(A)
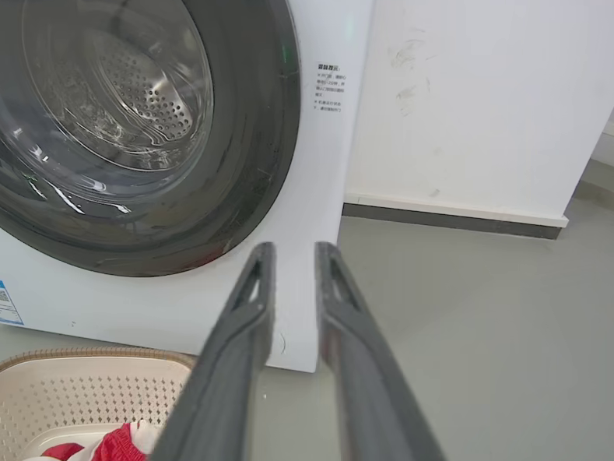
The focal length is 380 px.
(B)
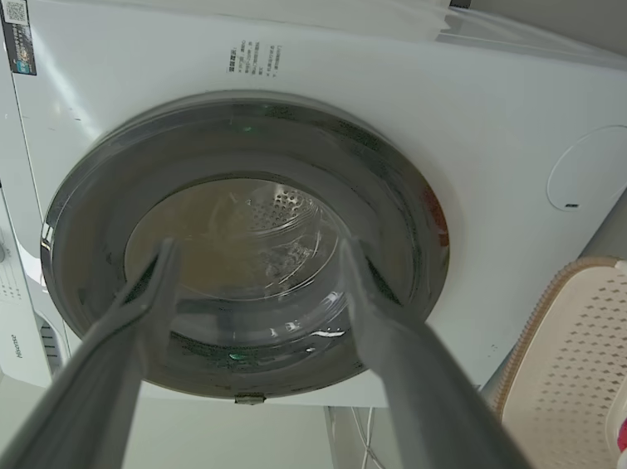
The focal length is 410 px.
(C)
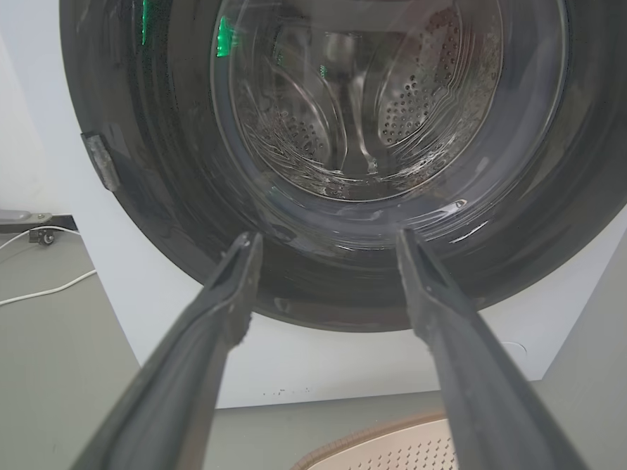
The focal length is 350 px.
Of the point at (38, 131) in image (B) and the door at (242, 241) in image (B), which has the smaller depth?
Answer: The point at (38, 131) in image (B).
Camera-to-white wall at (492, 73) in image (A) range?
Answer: About 0.93 meters.
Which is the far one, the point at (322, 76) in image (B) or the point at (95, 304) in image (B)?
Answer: The point at (95, 304) in image (B).
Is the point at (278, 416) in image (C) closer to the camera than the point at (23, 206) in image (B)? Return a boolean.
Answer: False
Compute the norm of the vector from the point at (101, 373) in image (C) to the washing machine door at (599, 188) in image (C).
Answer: About 0.79 meters.
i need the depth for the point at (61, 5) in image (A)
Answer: About 0.42 meters.
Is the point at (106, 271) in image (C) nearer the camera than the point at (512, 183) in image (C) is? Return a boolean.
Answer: False
